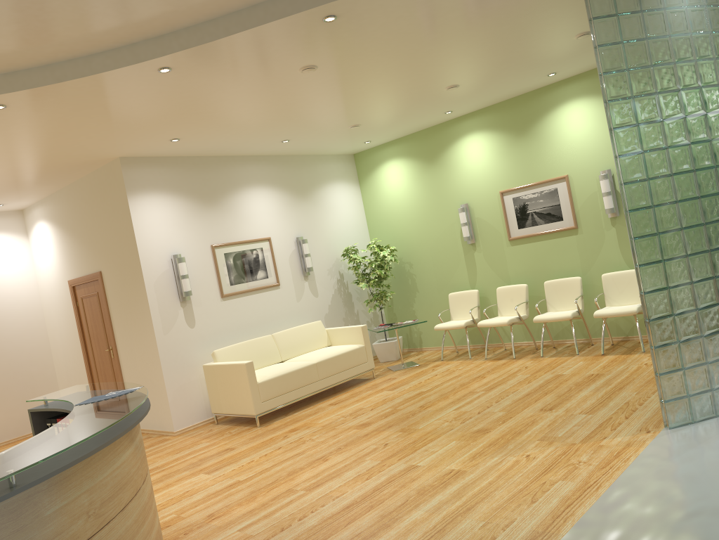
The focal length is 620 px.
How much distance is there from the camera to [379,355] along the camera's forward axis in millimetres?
9562

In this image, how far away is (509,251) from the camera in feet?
28.4

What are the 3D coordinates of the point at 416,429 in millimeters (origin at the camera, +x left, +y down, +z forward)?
(-524, 1464, 5706)

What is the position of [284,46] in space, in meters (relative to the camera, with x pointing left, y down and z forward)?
(0.58, -1.72, 4.78)

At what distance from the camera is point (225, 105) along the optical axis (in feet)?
19.8

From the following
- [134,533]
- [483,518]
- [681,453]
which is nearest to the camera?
[134,533]

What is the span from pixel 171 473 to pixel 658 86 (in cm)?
527

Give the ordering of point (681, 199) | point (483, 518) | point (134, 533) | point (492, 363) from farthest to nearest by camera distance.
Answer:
point (492, 363) → point (681, 199) → point (483, 518) → point (134, 533)

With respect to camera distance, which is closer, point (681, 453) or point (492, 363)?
point (681, 453)

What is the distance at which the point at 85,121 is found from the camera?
5.71 m

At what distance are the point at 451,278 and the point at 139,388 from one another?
20.8 feet

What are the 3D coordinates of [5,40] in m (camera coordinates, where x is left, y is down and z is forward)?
(2.34, -1.51, 4.11)

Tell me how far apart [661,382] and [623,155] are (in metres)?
1.66

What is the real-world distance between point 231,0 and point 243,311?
15.8 ft

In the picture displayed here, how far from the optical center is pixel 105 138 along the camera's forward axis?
21.1 ft

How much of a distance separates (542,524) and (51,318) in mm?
8175

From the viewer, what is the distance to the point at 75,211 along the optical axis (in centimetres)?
829

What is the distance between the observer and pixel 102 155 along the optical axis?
23.3 ft

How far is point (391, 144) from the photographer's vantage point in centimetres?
977

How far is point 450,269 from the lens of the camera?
9.37m

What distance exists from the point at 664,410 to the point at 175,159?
6123 millimetres

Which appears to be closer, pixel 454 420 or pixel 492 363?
pixel 454 420

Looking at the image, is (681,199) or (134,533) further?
(681,199)
